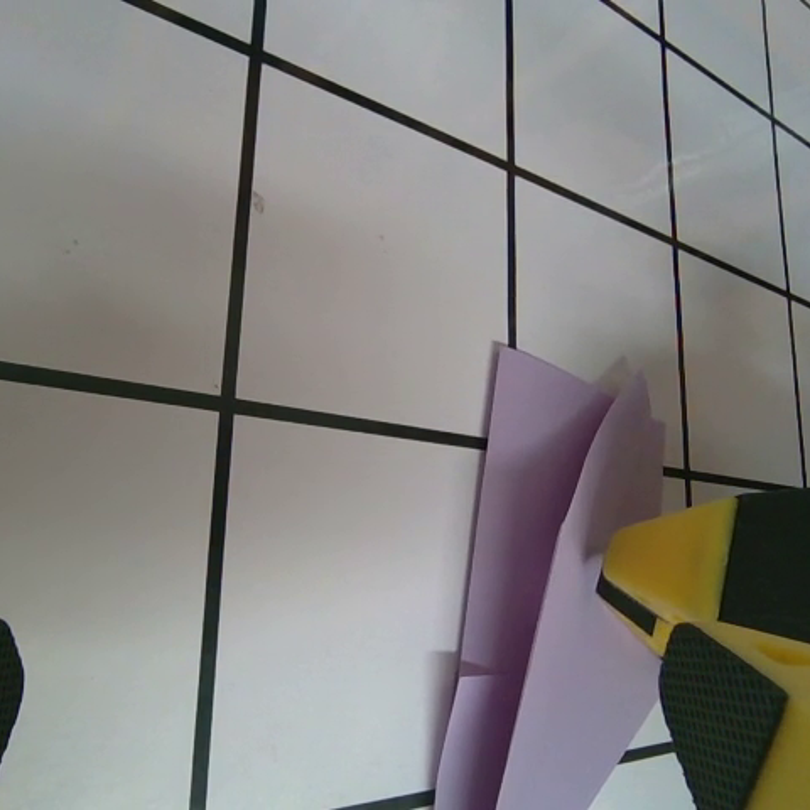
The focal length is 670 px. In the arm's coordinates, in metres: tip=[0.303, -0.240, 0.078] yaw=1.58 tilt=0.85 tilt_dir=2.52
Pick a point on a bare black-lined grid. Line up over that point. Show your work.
Bare black-lined grid: pixel (16, 203)
Going straight down, the gripper lands at: (167, 607)
Gap right in the picture ≈ -0.039 m
Gap up in the picture ≈ 0.087 m
Picture right, in the arm's axes = (cos(yaw), sin(yaw)) = (cos(1.58), sin(1.58)) = (-0.009, 1.000)
Picture up, in the arm's axes = (-sin(yaw), cos(yaw)) = (-1.000, -0.009)
Move = gap right × picture right + gap up × picture up = -0.039 × (-0.009, 1.000) + 0.087 × (-1.000, -0.009) = (-0.087, -0.040) m
New position = tip + move = (0.303, -0.240) + (-0.087, -0.040) = (0.216, -0.280) m
Distance to move = √((-0.087)² + (-0.040)²) = 0.096 m
Lined up before the move (within 0.02 m)? 0.096 ≥ 0.02, so no
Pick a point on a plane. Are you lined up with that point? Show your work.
Plane: pixel (554, 591)
Going straight down, the gripper lands at: (167, 607)
Gap right in the picture ≈ 0.129 m
Gap up in the picture ≈ -0.002 m
Picture right, in the arm's axes = (cos(yaw), sin(yaw)) = (cos(1.58), sin(1.58)) = (-0.009, 1.000)
Picture up, in the arm's axes = (-sin(yaw), cos(yaw)) = (-1.000, -0.009)
Move = gap right × picture right + gap up × picture up = 0.129 × (-0.009, 1.000) + (-0.002) × (-1.000, -0.009) = (0.001, 0.129) m
New position = tip + move = (0.303, -0.240) + (0.001, 0.129) = (0.304, -0.111) m
Distance to move = √(0.001² + 0.129²) = 0.129 m
Lined up (within 0.02 m)? 0.129 ≥ 0.02, so no
